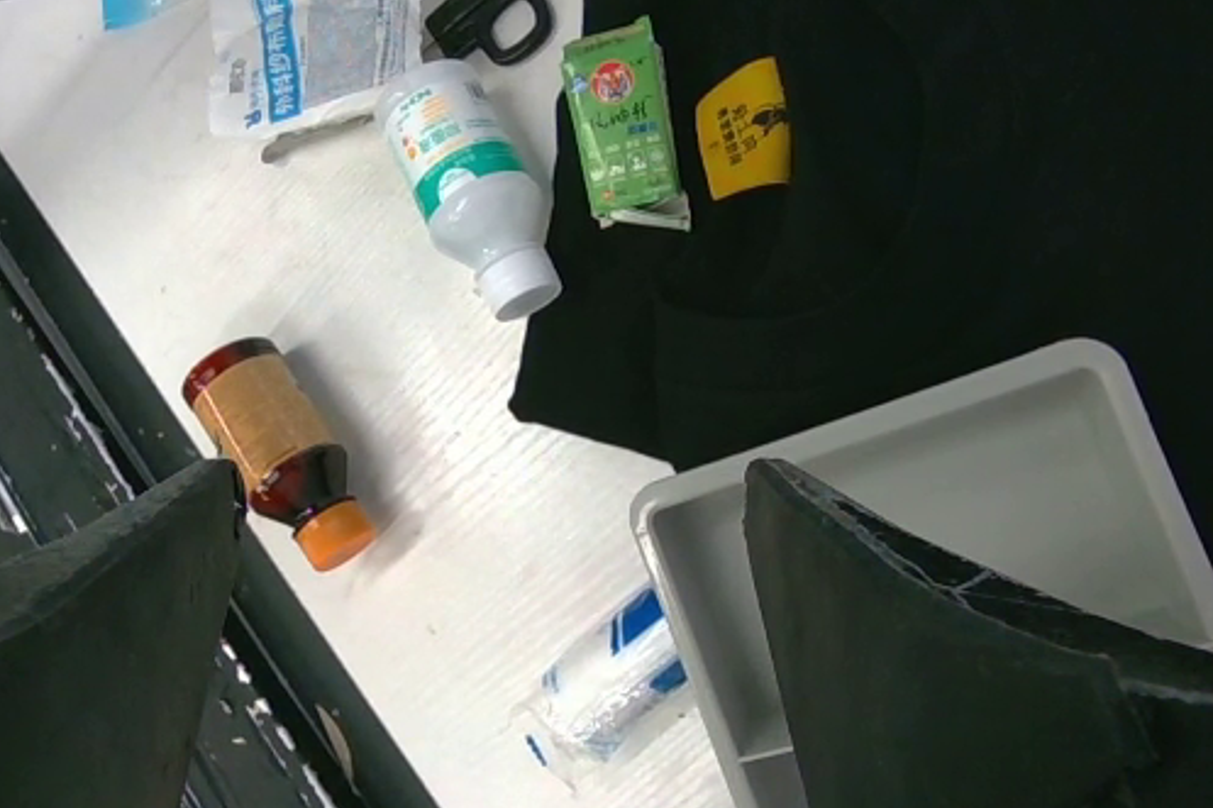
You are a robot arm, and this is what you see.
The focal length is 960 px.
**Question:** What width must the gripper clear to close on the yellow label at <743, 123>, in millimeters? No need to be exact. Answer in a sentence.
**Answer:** Measured across, the yellow label at <743, 123> comes to 29mm.

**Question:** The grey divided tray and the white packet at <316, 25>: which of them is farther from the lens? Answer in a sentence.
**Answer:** Out of the grey divided tray and the white packet at <316, 25>, the one further from the camera is the white packet.

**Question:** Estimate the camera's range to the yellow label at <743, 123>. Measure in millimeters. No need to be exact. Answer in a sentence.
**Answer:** From where the picture was taken, the yellow label at <743, 123> is about 319mm away.

